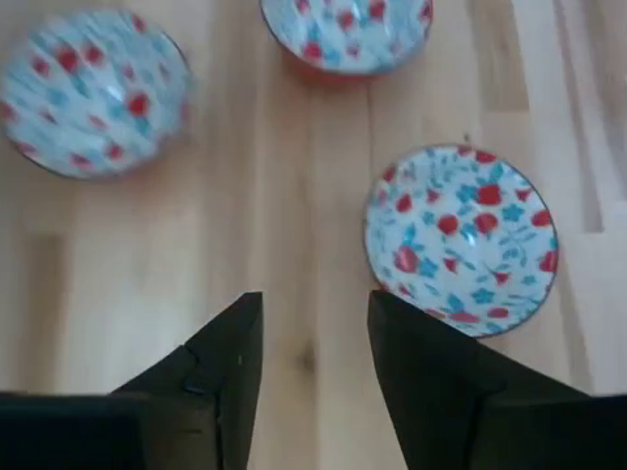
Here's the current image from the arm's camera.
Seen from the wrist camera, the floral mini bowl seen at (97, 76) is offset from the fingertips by 14.6 cm left.
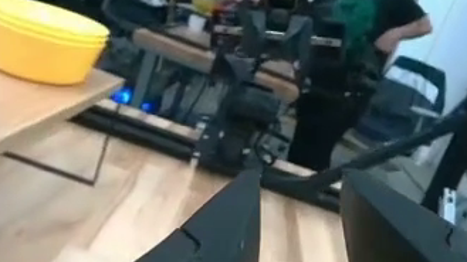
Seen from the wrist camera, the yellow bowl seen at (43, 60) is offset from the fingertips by 21.5 cm left.
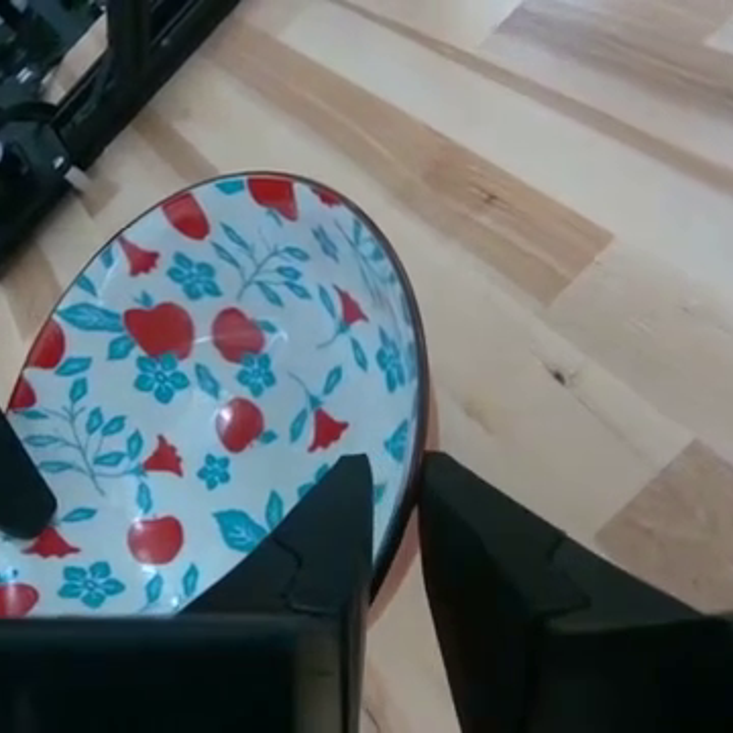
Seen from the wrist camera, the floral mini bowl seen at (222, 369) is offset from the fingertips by 4.0 cm left.
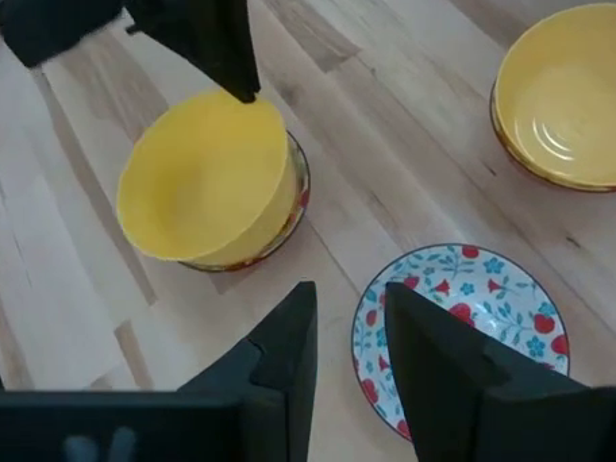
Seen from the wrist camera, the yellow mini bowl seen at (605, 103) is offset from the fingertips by 19.7 cm right.
